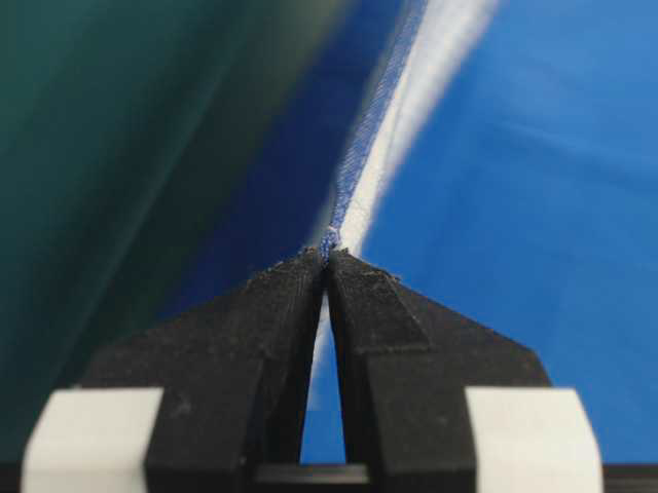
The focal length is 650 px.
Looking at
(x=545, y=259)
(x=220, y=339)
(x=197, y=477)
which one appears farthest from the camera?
(x=545, y=259)

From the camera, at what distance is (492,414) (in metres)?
0.08

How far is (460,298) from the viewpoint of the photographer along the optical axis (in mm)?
382

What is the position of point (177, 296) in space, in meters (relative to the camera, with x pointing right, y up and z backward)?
(-0.089, -0.035, -0.418)

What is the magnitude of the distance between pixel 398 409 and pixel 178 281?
0.36 metres

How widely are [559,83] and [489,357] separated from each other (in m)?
0.41

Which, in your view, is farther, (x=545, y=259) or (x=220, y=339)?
(x=545, y=259)

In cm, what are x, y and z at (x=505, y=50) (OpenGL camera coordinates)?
(13.7, 14.0, -47.7)

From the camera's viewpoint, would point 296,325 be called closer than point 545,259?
Yes

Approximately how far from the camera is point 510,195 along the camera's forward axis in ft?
1.35

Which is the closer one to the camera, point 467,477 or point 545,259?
point 467,477

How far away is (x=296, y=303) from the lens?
118 mm

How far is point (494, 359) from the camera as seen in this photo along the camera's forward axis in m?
0.09

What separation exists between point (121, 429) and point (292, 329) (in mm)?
41

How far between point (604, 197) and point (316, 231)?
0.18m

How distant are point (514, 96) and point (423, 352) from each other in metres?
0.40

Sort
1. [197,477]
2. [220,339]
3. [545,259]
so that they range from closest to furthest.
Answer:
1. [197,477]
2. [220,339]
3. [545,259]

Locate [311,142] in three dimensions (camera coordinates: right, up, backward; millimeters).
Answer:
(-5, 71, -466)

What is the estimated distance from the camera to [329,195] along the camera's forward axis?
0.44m

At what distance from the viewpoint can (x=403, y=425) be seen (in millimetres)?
77

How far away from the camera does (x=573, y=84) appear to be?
44.7 cm

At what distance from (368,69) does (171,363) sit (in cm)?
43.6

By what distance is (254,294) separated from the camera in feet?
0.39
